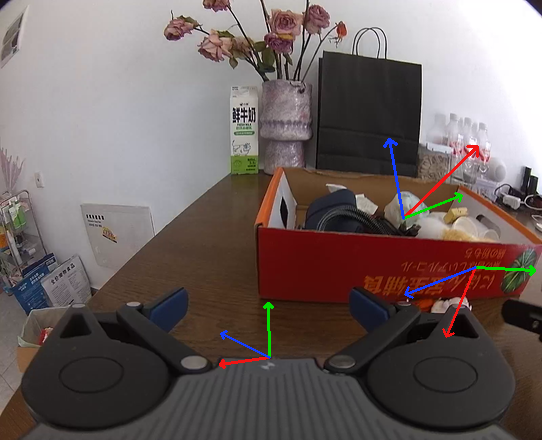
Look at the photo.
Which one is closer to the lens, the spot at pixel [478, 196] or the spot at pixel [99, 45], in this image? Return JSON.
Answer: {"result": "spot at pixel [478, 196]"}
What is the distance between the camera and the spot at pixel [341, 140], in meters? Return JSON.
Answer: {"result_m": 0.564}
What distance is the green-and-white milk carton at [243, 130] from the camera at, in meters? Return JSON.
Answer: {"result_m": 0.606}
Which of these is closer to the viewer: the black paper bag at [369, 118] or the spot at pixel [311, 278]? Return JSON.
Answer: {"result": "spot at pixel [311, 278]"}
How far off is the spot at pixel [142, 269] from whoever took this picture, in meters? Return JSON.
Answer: {"result_m": 0.258}
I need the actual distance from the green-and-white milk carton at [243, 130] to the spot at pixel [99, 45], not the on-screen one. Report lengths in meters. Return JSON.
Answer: {"result_m": 0.736}
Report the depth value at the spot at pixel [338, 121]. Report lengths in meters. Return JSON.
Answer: {"result_m": 0.548}
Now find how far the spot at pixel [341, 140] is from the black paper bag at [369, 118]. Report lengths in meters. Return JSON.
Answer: {"result_m": 0.091}
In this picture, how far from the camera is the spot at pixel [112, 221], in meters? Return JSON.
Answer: {"result_m": 0.918}
